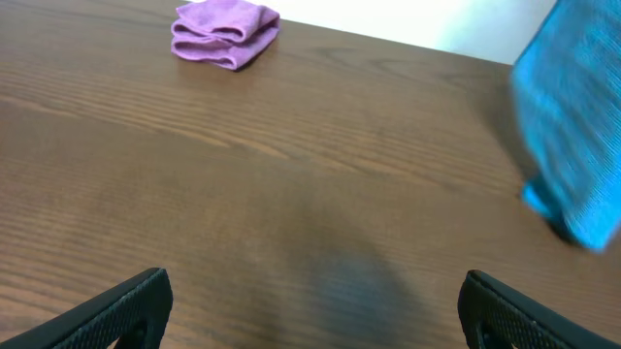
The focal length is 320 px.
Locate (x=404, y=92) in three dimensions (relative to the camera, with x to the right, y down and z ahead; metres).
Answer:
(0.129, -0.117, 0.447)

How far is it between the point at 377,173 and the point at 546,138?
167mm

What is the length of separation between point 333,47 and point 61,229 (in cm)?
43.5

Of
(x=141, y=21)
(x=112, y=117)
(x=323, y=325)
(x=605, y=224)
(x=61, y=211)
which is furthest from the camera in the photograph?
(x=141, y=21)

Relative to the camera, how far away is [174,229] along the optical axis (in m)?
0.250

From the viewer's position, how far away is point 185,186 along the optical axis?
0.919ft

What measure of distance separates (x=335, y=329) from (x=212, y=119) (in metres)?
0.248

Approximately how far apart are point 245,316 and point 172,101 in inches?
10.20

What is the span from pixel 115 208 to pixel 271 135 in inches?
6.37

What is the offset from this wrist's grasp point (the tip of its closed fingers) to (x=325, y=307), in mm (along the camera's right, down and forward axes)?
(10, 61, 129)

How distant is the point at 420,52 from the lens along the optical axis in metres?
0.551

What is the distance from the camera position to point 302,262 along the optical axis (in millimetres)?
246

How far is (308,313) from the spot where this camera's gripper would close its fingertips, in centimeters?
14.0

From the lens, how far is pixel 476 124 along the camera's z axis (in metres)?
0.418

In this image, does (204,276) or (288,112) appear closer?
(204,276)

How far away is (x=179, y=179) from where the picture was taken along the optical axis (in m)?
0.284

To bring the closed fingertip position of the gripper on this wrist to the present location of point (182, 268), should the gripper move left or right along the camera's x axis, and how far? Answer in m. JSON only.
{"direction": "left", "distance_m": 0.094}

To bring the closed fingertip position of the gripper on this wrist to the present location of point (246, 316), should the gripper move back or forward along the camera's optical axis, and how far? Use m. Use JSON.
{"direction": "forward", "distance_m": 0.118}

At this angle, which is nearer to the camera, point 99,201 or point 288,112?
point 99,201

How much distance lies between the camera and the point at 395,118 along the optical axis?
15.73 inches

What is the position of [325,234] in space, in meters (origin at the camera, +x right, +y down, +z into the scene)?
(0.010, 0.050, 0.267)

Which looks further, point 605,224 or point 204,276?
point 605,224

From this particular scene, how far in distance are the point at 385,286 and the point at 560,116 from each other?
228 mm

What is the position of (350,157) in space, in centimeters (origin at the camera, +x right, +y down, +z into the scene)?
(4.0, -1.9, 33.7)

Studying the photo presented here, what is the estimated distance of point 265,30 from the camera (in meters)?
0.476

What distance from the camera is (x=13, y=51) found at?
0.381 metres

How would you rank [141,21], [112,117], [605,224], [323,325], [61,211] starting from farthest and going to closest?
[141,21]
[112,117]
[605,224]
[61,211]
[323,325]
